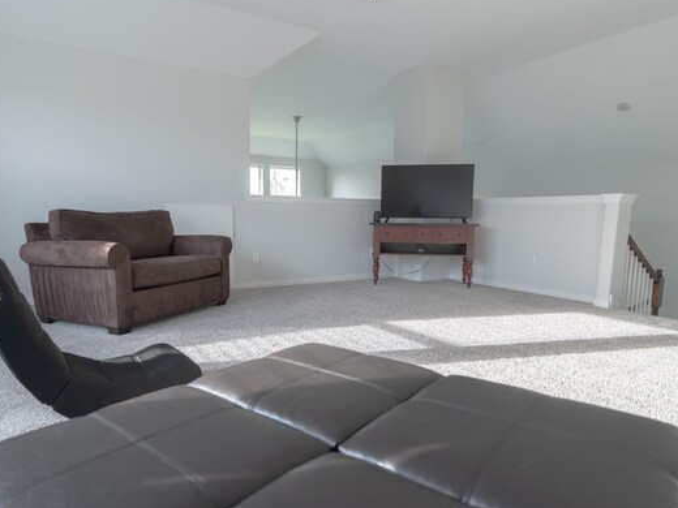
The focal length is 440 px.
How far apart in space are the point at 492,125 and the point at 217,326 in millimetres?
5202

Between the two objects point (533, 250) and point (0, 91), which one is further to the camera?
point (533, 250)

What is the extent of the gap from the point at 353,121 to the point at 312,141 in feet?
7.12

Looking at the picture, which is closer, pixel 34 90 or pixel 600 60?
pixel 34 90

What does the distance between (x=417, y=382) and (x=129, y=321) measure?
7.44ft

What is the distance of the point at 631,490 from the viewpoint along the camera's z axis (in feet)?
2.17

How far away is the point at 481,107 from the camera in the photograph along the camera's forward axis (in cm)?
627

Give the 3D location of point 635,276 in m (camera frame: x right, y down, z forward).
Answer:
(2.85, 0.23, 4.32)

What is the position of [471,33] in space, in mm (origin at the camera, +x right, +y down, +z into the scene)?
(1264, -2113, 4368)

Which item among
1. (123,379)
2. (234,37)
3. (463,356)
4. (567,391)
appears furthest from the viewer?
(234,37)

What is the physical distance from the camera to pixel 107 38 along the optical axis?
3738 millimetres

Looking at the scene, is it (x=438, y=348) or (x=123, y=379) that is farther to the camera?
(x=438, y=348)

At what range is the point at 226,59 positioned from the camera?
14.2 feet

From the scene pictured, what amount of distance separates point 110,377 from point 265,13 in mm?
3474

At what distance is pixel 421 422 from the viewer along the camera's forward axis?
0.86 metres

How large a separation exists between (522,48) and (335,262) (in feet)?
9.91

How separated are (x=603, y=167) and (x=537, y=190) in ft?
3.02

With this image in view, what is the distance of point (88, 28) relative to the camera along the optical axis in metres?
3.61

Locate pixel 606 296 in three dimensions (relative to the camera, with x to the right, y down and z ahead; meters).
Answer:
(2.36, 0.38, 3.95)

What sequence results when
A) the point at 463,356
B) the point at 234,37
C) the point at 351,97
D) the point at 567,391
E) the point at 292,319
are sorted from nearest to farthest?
the point at 567,391, the point at 463,356, the point at 292,319, the point at 234,37, the point at 351,97

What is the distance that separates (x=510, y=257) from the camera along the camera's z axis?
16.1 feet

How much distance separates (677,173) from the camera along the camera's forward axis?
5404 millimetres

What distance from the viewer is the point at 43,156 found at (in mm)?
3620
